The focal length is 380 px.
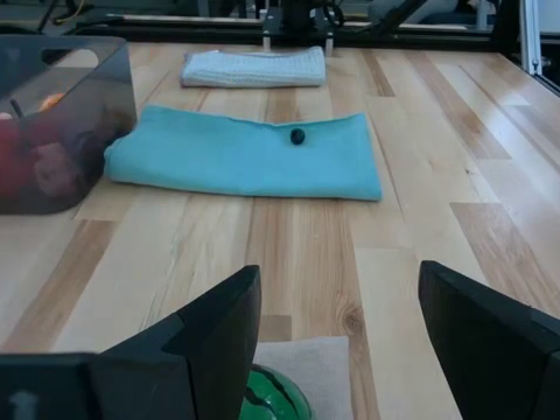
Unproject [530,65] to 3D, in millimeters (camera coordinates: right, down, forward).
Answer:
(403, -232, 580)

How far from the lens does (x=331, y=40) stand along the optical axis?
63.3cm

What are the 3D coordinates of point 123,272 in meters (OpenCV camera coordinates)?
(-0.104, 0.042, 0.258)

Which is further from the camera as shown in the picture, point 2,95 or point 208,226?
point 2,95

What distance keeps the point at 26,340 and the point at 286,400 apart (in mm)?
173

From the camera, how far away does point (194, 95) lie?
0.491 meters

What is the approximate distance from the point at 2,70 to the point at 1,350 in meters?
0.320

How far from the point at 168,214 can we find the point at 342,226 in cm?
13.8

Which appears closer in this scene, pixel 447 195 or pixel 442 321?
pixel 442 321

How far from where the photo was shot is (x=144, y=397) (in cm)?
4.6

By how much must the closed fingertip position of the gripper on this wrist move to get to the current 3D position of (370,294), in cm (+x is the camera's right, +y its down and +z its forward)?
(4.2, 3.5, 13.3)

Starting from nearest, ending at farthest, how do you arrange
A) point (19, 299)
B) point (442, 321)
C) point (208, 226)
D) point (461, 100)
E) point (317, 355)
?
point (442, 321), point (317, 355), point (19, 299), point (208, 226), point (461, 100)

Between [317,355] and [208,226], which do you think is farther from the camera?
[208,226]

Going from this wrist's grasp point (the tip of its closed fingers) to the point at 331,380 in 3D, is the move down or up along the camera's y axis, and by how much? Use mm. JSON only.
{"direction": "down", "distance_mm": 60}

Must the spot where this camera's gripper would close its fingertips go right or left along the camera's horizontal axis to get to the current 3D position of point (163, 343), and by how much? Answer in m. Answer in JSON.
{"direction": "left", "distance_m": 0.036}

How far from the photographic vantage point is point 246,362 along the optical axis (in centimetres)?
8.9

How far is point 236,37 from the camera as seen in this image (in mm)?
668

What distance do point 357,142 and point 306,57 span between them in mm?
255

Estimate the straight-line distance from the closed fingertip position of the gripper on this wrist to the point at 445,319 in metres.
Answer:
0.031

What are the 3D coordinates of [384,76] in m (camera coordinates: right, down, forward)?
(0.156, -0.199, 0.554)

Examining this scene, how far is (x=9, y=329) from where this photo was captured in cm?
22.5

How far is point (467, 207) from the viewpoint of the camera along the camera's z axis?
1.020 feet

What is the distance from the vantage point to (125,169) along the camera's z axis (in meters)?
0.320

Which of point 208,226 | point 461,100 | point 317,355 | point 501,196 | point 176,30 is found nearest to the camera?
point 317,355

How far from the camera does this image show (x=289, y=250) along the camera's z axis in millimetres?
274

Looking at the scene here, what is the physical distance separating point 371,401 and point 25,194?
28.3 centimetres

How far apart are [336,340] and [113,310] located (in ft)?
0.450
